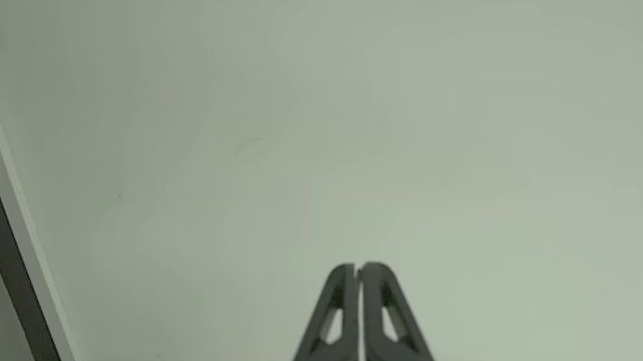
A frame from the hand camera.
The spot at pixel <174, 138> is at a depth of 62 centimetres.
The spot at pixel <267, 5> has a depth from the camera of 56 centimetres.
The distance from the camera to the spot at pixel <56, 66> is 60 centimetres.
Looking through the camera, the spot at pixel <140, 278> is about 70 centimetres away.
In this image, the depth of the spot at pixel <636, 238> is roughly 63 centimetres.
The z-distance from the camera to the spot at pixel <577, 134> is 59 centimetres.
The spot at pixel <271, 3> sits 56 centimetres from the camera.
